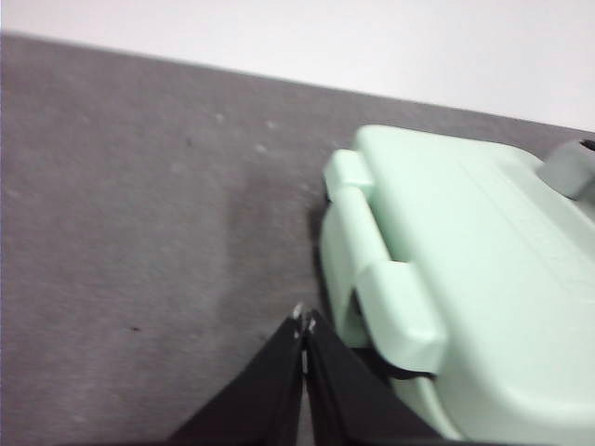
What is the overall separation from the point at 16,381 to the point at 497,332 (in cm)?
22.0

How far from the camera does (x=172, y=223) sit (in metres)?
0.322

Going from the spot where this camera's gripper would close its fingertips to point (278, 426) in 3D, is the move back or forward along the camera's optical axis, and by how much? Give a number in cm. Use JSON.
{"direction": "back", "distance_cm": 4.5}

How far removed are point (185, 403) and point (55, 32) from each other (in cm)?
60.5

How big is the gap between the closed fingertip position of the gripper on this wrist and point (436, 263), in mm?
104

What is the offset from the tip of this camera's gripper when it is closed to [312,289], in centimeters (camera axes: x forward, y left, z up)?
(17.4, -0.5, -1.7)

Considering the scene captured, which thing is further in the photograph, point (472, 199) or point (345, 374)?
point (472, 199)

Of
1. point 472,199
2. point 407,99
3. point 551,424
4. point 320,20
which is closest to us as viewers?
point 551,424

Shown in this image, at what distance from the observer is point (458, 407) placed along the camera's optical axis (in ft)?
0.555

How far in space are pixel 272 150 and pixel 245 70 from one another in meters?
0.271

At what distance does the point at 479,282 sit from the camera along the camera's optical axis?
19.7cm

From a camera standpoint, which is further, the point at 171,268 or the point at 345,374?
the point at 171,268

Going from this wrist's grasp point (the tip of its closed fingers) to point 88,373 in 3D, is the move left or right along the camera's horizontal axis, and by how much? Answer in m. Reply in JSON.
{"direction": "left", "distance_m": 0.109}

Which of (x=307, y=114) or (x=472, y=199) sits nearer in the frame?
(x=472, y=199)

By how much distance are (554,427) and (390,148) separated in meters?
0.203

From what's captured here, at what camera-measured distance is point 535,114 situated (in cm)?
79.3

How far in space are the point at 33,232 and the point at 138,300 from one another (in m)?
0.094

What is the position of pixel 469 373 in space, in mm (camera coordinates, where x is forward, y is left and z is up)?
(165, -64, -59)

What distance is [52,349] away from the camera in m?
0.219

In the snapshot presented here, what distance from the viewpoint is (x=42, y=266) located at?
261 millimetres

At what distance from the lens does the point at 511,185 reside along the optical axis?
0.296m

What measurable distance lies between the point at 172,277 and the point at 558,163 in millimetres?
276

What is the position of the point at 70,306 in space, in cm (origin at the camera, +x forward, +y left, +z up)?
(24.2, 13.4, -4.7)

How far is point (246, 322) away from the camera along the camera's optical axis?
260mm

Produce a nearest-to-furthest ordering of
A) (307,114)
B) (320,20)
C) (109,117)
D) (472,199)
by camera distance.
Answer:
1. (472,199)
2. (109,117)
3. (307,114)
4. (320,20)

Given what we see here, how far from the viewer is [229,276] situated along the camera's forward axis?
0.950 ft

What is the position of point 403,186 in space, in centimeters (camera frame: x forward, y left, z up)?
(26.4, -6.2, 2.3)
